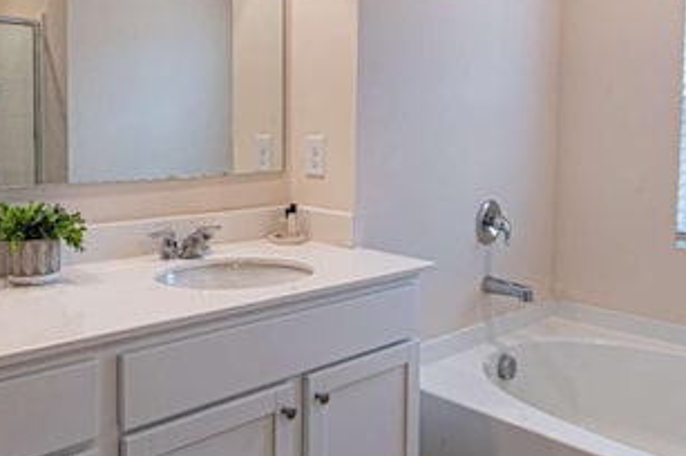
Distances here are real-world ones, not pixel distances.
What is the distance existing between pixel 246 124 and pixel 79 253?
69 cm

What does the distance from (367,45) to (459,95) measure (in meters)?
0.50

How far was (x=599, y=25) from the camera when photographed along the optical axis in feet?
8.79

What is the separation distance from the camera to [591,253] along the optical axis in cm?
282

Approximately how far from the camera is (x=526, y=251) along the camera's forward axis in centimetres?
276

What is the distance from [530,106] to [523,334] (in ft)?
2.97

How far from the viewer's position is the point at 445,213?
2322mm

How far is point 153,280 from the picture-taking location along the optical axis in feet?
5.02

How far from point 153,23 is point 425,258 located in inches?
46.6

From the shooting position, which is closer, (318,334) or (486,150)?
(318,334)

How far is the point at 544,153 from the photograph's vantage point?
9.16 ft

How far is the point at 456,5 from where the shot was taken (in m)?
2.24

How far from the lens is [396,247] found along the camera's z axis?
7.05 ft

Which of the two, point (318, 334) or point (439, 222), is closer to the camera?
point (318, 334)

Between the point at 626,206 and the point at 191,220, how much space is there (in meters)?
1.77

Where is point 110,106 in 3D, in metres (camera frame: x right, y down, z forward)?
(-0.65, -0.34, 1.70)

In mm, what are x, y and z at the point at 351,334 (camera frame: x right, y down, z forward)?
(13, 255, 1614)

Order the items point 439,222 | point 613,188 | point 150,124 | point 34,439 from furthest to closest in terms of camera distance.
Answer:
point 613,188
point 439,222
point 150,124
point 34,439

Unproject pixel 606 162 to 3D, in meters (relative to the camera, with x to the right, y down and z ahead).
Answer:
(1.04, -0.28, 2.73)

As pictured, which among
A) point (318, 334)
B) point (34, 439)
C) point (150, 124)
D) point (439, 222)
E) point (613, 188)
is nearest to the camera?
point (34, 439)

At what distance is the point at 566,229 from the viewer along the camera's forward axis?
9.43ft

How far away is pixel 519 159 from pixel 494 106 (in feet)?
0.93

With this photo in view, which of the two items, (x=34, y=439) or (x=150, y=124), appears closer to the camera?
(x=34, y=439)
